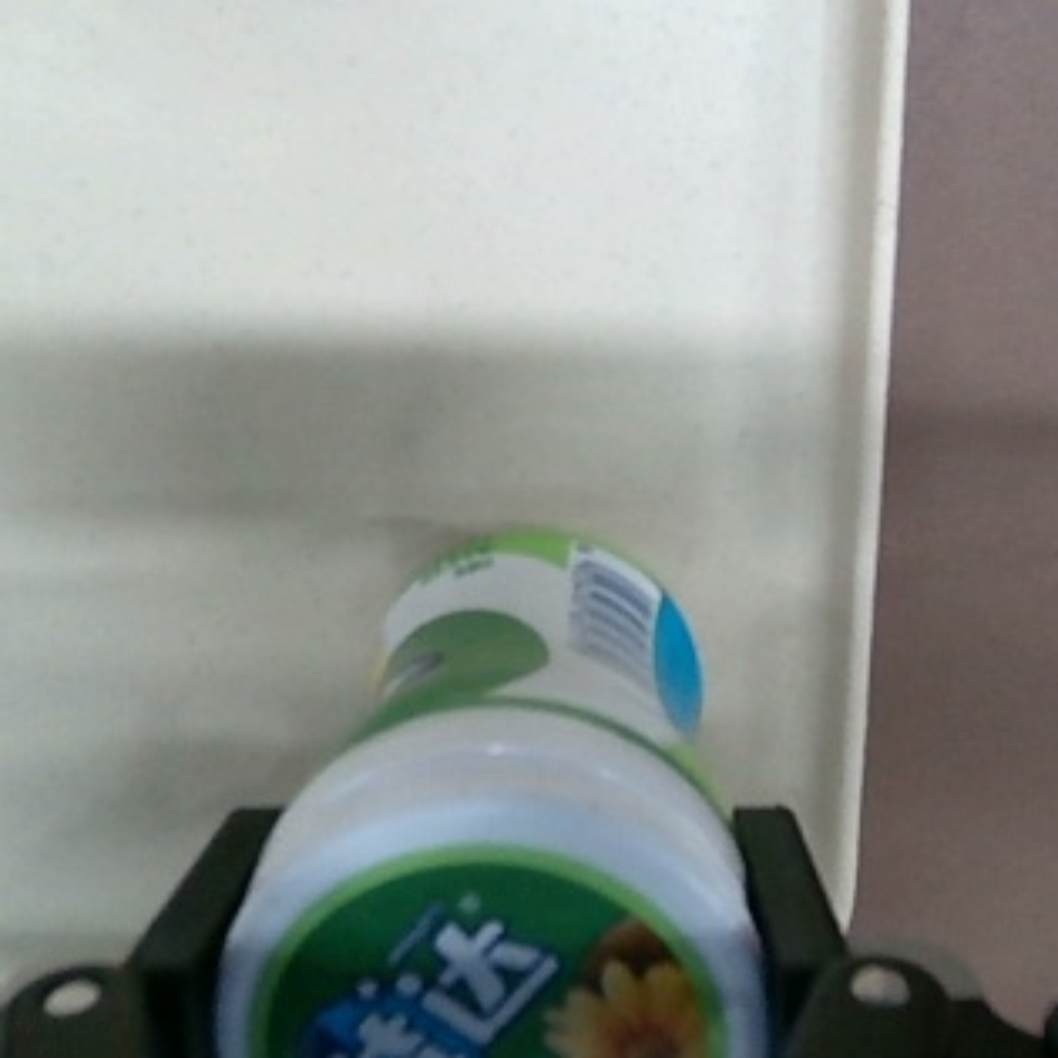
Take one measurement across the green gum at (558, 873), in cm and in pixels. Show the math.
Real size: about 4.7 cm
Endpoints: (253, 873), (740, 873)
Size in pixels = 740 - 253 = 487 px
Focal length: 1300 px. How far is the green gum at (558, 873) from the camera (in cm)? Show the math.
Distance from the camera = focal length * real size / size in pixels = 1300 * 4.7 / 487 = 12.5 cm
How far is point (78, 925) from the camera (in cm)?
22.6
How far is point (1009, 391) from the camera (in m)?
0.21
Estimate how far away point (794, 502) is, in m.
0.21
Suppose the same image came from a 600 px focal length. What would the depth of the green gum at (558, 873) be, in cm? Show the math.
Distance from the camera = focal length * real size / size in pixels = 600 * 4.7 / 487 = 5.8 cm
